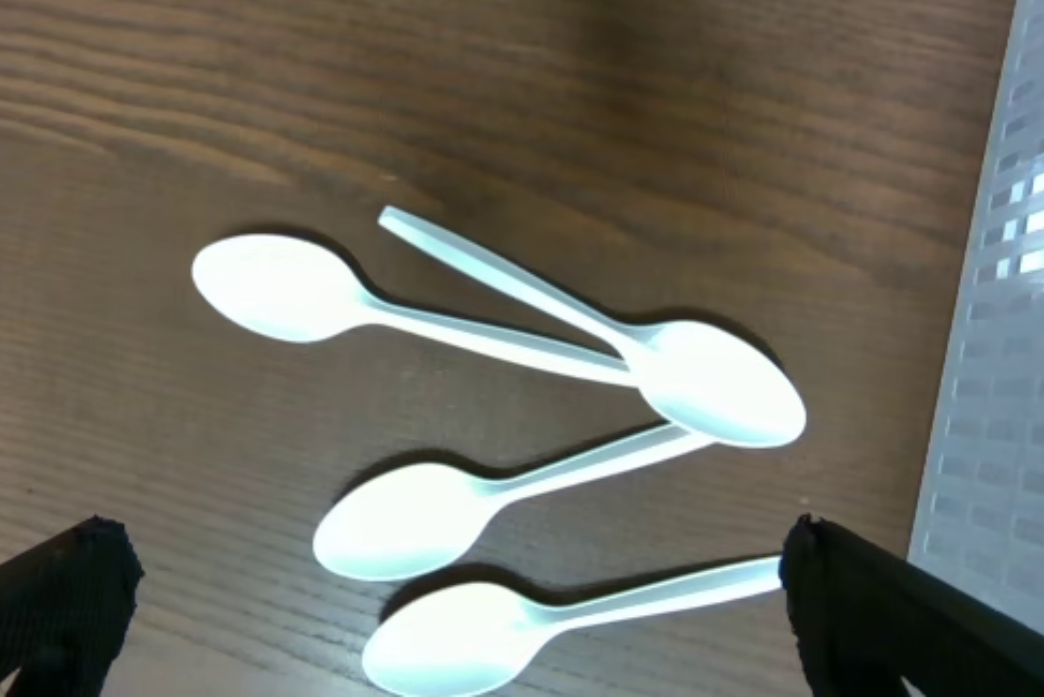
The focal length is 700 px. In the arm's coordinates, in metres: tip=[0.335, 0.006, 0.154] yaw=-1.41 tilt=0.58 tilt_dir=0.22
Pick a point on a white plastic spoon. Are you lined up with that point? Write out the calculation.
White plastic spoon: pixel (453, 646)
Spot straight below the gripper: (466, 458)
Gap right in the image ≈ -0.004 m
Gap up in the image ≈ -0.066 m
Image right, in the arm's axes = (cos(yaw), sin(yaw)) = (cos(-1.41), sin(-1.41)) = (0.160, -0.987)
Image up, in the arm's axes = (-sin(yaw), cos(yaw)) = (0.987, 0.160)
Move = gap right * image right + gap up * image up = -0.004 * (0.160, -0.987) + (-0.066) * (0.987, 0.160) = (-0.066, -0.007) m
Target = tip + move = (0.335, 0.006) + (-0.066, -0.007) = (0.269, -0.001) m
Distance to move = sqrt((-0.066)^2 + (-0.007)^2) = 0.066 m
Lined up (within 0.02 m)? 0.066 >= 0.02, so no
